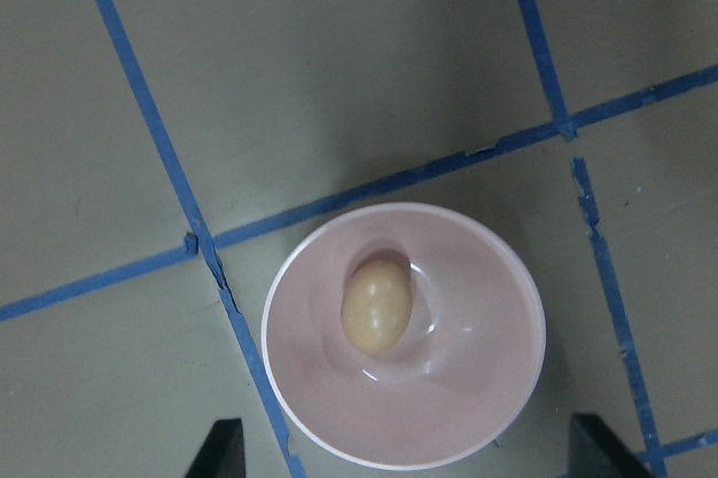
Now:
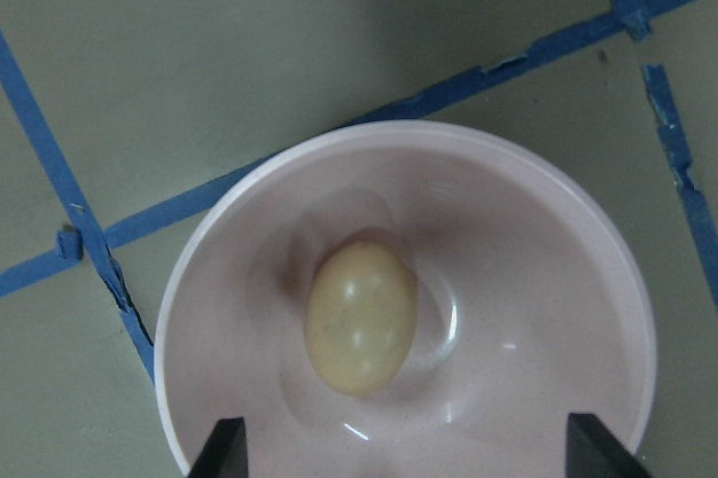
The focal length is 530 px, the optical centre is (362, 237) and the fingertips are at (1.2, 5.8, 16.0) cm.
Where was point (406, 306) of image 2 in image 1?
[406, 301]
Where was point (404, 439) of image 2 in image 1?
[399, 382]
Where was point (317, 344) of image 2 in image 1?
[349, 322]
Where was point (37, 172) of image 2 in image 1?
[172, 198]
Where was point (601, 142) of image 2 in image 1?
[541, 204]
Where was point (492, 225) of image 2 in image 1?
[461, 254]
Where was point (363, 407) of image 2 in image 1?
[374, 361]
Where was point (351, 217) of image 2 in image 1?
[375, 243]
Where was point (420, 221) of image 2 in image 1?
[416, 249]
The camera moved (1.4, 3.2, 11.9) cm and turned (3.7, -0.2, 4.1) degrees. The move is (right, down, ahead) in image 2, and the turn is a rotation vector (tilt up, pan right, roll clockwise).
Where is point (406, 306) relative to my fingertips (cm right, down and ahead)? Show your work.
Same point in image 1: (406, 301)
Lens distortion: small
Corrected for the turn = (406, 301) rotated by (-3.7, 0.2, -4.1) degrees = (414, 333)
Shift in y = 333 − 306 = 27 px
Pixels from centre = 333 − 237 = 96 px
Depth = (focal length × move down − pixels from centre × move ahead) / shift = (530 × 3.2 − 96 × 11.9) / 27 = (1696 − 1142.4) / 27 = 553.6 / 27 = 20.5 cm
Right of the camera = (x − centre x) × depth / focal length = (406 − 362) × 20.5 / 530 = 1.7 cm
Down from the camera = (y − centre y) × depth / focal length = (306 − 237) × 20.5 / 530 = 2.7 cm
From the fingertips = (right, down, depth) − fingertips = (1.7, 2.7, 20.5) − (1.2, 5.8, 16.0) = (0.5, -3.1, 4.5) cm
Between the fingers? no
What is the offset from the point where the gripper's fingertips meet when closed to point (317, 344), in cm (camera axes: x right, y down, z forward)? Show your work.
Same point in image 1: (349, 322)
Lens distortion: small
Corrected for the turn = (349, 322) rotated by (-3.7, 0.2, -4.1) degrees = (358, 358)
Shift in x = 358 − 317 = 41 px
Pixels from centre = 358 − 362 = -4 px
Depth = (focal length × move right − pixels from centre × move ahead) / shift = (530 × 1.4 − (-4) × 11.9) / 41 = (742 − (-47.6)) / 41 = 789.6 / 41 = 19.3 cm
Right of the camera = (x − centre x) × depth / focal length = (317 − 362) × 19.3 / 530 = -1.6 cm
Down from the camera = (y − centre y) × depth / focal length = (344 − 237) × 19.3 / 530 = 3.9 cm
From the fingertips = (right, down, depth) − fingertips = (-1.6, 3.9, 19.3) − (1.2, 5.8, 16.0) = (-2.8, -1.9, 3.3) cm
Between the fingers? no
